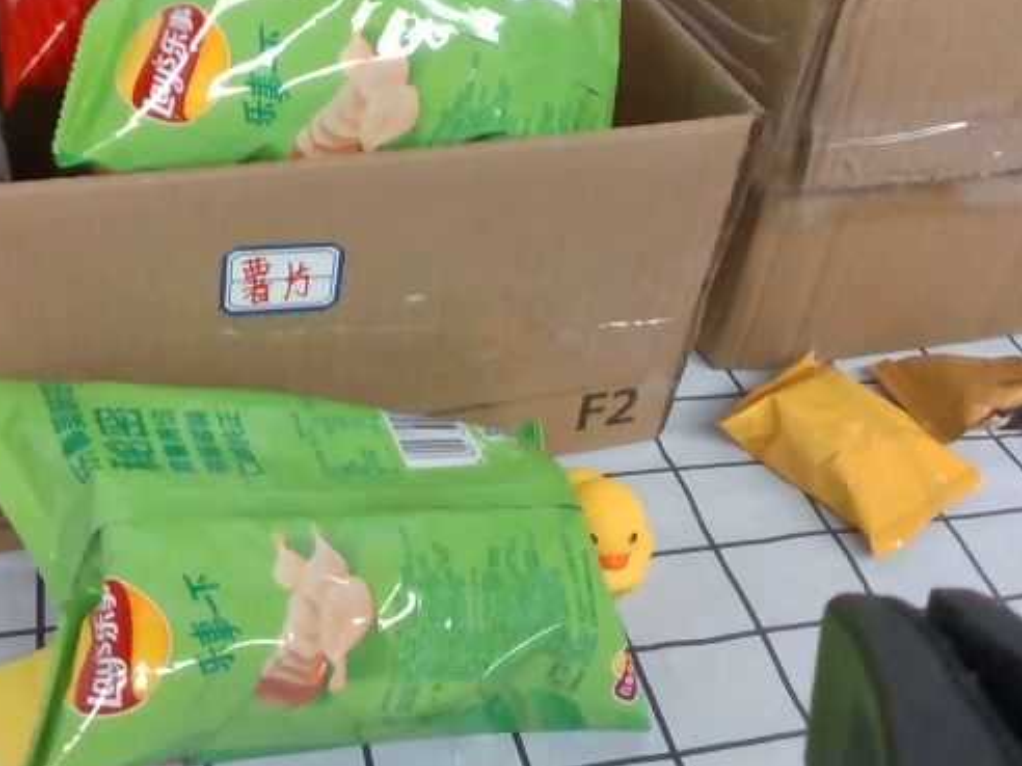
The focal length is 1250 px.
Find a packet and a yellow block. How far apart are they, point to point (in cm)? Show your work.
Packet: pixel (287, 573), depth: about 34.2 cm
Yellow block: pixel (9, 692), depth: about 36.2 cm
Difference across the image: about 9.0 cm
Depth difference = 36.2 - 34.2 = 2.0 cm
Distance = sqrt(difference across the image^2 + depth difference^2) = sqrt(9.0^2 + 2.0^2) = 9.2 cm
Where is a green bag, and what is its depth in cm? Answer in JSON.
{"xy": [291, 9], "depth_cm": 36.5}
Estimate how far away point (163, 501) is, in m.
0.340
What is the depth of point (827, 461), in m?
0.484
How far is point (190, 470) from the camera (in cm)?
35.5
